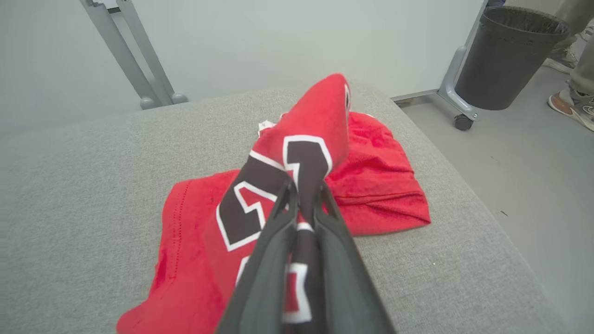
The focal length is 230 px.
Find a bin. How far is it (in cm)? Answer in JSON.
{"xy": [514, 55], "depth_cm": 72.6}
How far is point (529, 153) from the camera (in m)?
0.774
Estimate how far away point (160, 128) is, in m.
0.331
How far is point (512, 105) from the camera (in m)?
0.948
